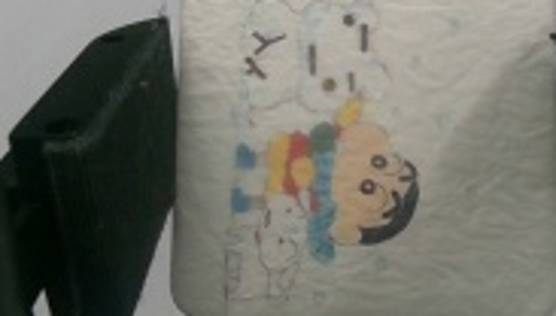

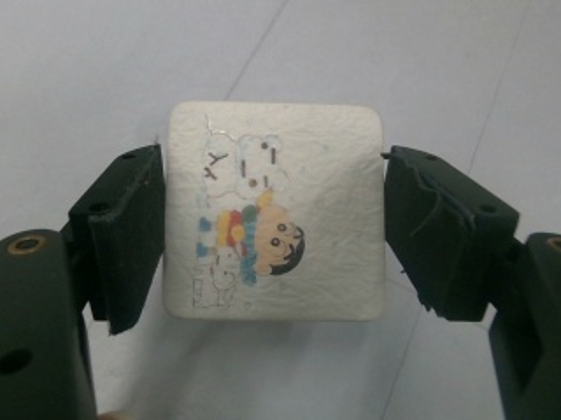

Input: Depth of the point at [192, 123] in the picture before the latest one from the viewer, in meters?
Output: Looking through the camera, the point at [192, 123] in the picture before the latest one is about 0.092 m away.
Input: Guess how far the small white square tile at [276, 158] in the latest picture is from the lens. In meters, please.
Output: The distance between the lens and the small white square tile at [276, 158] in the latest picture is 0.091 m.
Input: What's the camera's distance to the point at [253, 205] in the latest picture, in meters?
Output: The distance from the camera to the point at [253, 205] in the latest picture is 0.089 m.
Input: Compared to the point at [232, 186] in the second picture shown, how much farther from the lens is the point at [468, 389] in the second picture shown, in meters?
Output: The range offset of the point at [468, 389] in the second picture shown beyond the point at [232, 186] in the second picture shown is 0.034 m.
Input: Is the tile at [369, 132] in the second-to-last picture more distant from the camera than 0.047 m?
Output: Yes
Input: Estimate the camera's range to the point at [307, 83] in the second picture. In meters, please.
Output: Relative to the camera, the point at [307, 83] in the second picture sits at a depth of 0.146 m.
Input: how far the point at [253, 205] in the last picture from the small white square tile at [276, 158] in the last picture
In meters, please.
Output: As the crow flies, the point at [253, 205] in the last picture to the small white square tile at [276, 158] in the last picture is 0.013 m.
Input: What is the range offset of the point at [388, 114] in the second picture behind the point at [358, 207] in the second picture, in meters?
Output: Compared with the point at [358, 207] in the second picture, the point at [388, 114] in the second picture is farther from the lens by 0.053 m.
